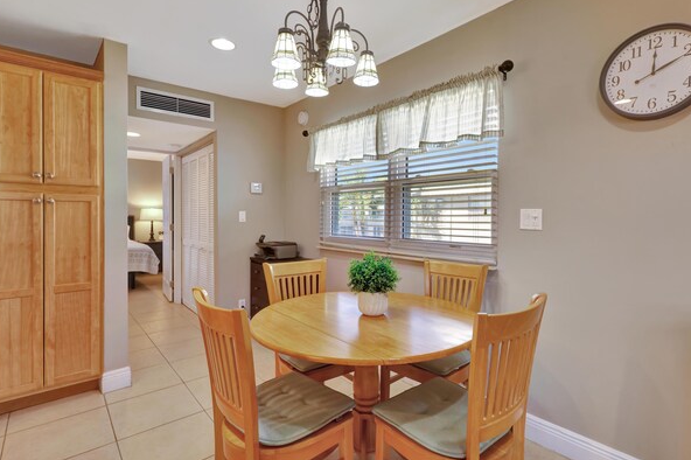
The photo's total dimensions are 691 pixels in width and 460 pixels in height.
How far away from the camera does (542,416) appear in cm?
191

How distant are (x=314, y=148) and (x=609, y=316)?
269cm

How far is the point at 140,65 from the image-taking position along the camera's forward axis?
9.61 feet

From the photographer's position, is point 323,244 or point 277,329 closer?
point 277,329

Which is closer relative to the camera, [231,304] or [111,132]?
[111,132]

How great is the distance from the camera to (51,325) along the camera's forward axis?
2.33 m

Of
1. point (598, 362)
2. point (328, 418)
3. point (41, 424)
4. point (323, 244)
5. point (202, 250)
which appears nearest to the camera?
point (328, 418)

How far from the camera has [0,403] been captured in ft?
7.31

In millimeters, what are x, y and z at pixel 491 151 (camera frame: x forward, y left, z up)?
(2130, -917, 492)

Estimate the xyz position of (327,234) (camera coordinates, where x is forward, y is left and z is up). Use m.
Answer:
(3.48, 0.18, -0.04)

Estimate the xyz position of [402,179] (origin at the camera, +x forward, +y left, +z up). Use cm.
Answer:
(274, -45, 40)

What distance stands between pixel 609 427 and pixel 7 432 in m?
3.24

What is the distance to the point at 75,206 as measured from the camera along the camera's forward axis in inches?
94.0

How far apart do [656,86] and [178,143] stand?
4.31m

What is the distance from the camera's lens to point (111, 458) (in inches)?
72.4

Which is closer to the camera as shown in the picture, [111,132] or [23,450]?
[23,450]

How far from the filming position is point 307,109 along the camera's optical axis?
3672 mm

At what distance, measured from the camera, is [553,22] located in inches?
71.1

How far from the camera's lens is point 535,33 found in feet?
6.18

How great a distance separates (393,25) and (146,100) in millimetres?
2315

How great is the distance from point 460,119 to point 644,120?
92 cm

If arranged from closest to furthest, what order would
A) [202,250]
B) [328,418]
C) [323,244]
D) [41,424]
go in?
[328,418] → [41,424] → [323,244] → [202,250]

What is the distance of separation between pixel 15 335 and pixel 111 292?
1.74ft
